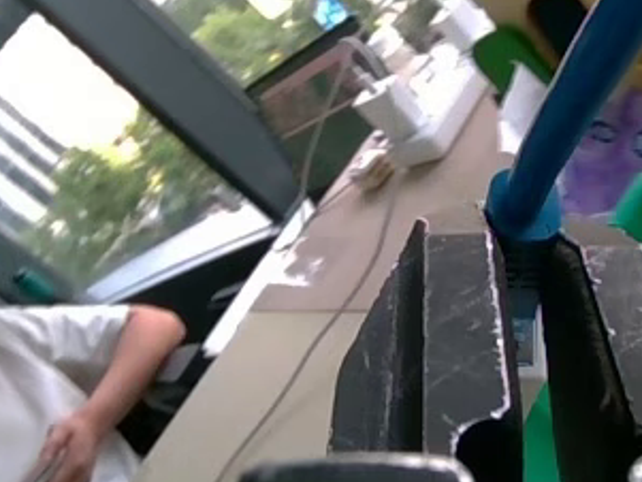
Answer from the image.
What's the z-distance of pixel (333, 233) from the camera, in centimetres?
86.0 cm.
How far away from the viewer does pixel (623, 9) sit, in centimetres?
7.3 cm.
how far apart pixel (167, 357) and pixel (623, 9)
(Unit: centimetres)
117.3 cm.
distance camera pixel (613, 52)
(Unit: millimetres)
75 mm.
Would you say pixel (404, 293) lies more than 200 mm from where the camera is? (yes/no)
No.
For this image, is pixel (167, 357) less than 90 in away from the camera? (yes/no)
Yes.
